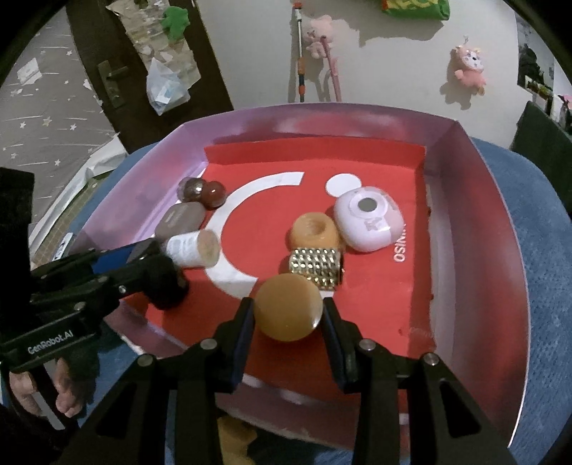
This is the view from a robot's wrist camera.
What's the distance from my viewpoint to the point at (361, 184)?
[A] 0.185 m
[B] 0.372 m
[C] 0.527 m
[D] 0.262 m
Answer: [A]
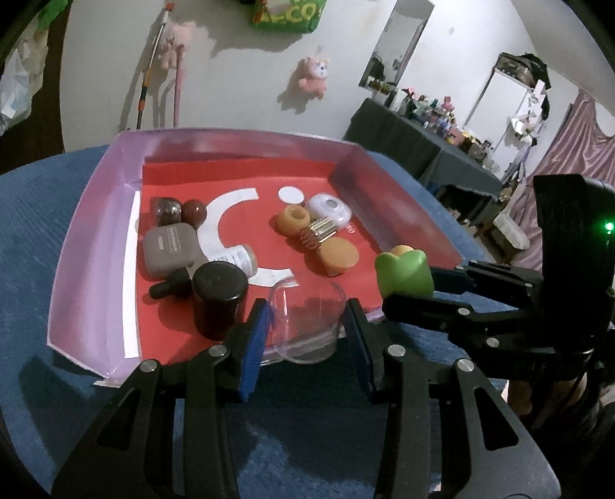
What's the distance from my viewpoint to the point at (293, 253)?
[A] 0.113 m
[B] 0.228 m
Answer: [B]
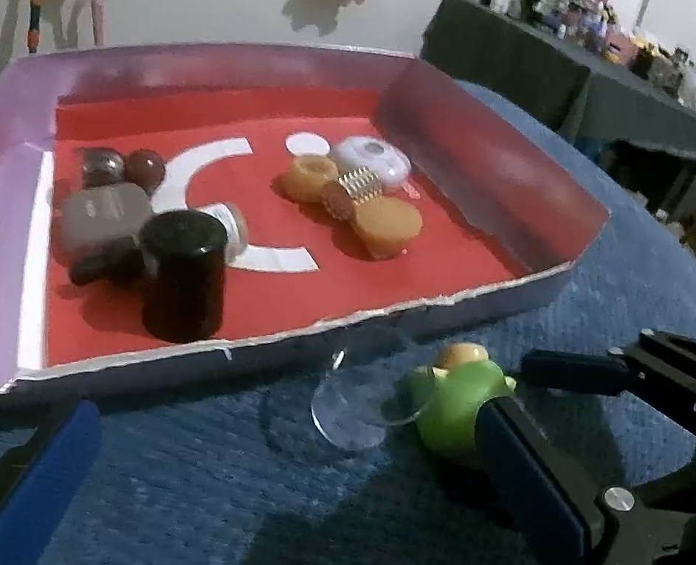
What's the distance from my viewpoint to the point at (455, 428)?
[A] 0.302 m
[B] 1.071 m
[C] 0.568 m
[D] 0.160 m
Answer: [D]
